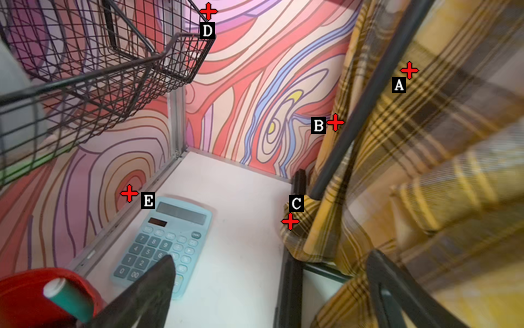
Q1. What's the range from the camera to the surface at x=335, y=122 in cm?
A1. Its depth is about 34.5 centimeters.

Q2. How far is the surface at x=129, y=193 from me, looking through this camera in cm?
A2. It's 42.4 centimeters away.

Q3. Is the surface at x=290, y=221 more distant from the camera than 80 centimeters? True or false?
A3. false

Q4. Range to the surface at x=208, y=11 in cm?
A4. The camera is 39.3 centimeters from the surface at x=208, y=11.

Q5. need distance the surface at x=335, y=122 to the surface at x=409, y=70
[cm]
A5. About 13.9 centimeters, straight-line.

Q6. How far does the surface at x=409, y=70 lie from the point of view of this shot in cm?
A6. It's 21.4 centimeters away.

